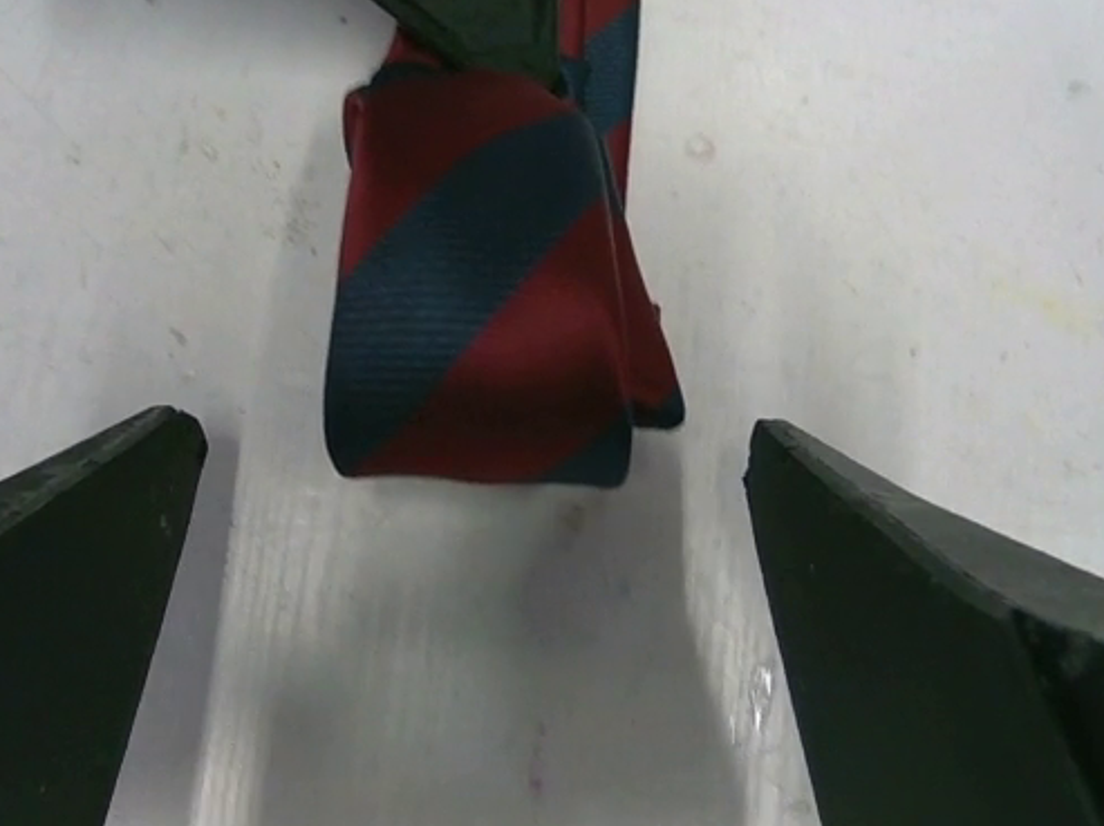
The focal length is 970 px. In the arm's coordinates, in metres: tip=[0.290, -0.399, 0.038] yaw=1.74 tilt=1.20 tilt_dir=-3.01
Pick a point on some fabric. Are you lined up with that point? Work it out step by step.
Fabric: at (502, 370)
Going straight down, the gripper lands at: (467, 435)
Error right in the image: about 0.003 m
Error up in the image: about 0.005 m
Image right, in the arm's axes = (cos(yaw), sin(yaw)) = (cos(1.74), sin(1.74)) = (-0.168, 0.986)
Image up, in the arm's axes = (-sin(yaw), cos(yaw)) = (-0.986, -0.168)
Move = error right * image right + error up * image up = 0.003 * (-0.168, 0.986) + 0.005 * (-0.986, -0.168) = (-0.005, 0.002) m
Goal = tip + move = (0.290, -0.399) + (-0.005, 0.002) = (0.285, -0.397) m
Distance to move = sqrt((-0.005)^2 + 0.002^2) = 0.005 m
Lined up (within 0.02 m)? 0.005 < 0.02, so yes
